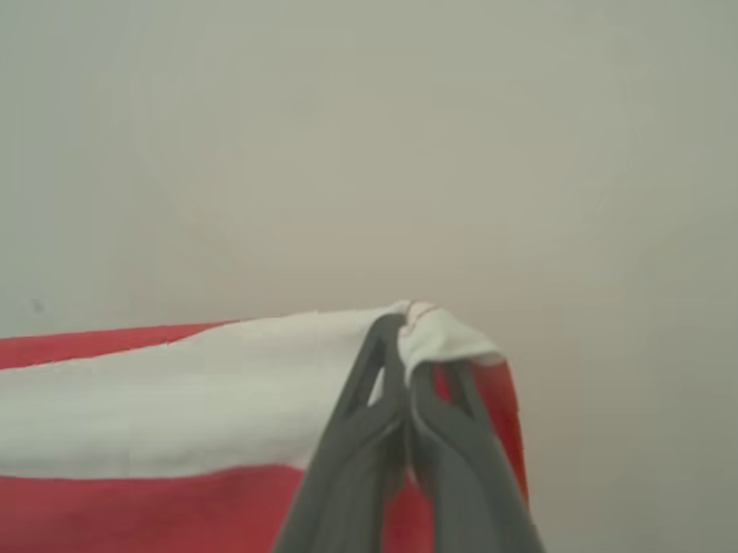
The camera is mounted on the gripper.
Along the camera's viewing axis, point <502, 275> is 0.331 m out.
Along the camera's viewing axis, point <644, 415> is 0.335 m out.
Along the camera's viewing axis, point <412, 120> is 0.338 m out.
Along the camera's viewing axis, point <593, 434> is 0.355 m out.
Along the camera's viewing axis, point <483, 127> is 0.324 m out.
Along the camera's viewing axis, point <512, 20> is 0.308 m out.
